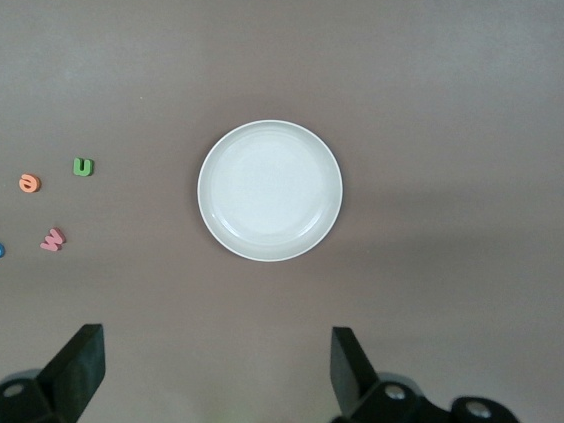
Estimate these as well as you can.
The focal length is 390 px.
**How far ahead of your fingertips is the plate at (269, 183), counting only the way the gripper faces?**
Estimated 388 mm.

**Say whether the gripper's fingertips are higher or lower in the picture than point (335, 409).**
The gripper's fingertips are higher in the picture.

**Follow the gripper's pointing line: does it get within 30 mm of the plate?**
No.

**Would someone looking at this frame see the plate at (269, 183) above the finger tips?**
Yes.

